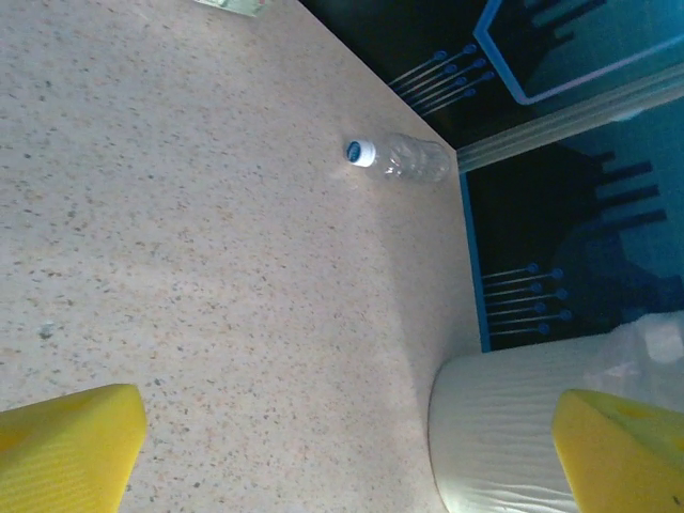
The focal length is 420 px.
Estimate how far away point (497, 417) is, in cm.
47.0
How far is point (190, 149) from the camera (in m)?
0.332
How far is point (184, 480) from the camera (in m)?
0.269
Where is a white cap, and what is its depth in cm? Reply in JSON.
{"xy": [361, 152], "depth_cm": 48.5}
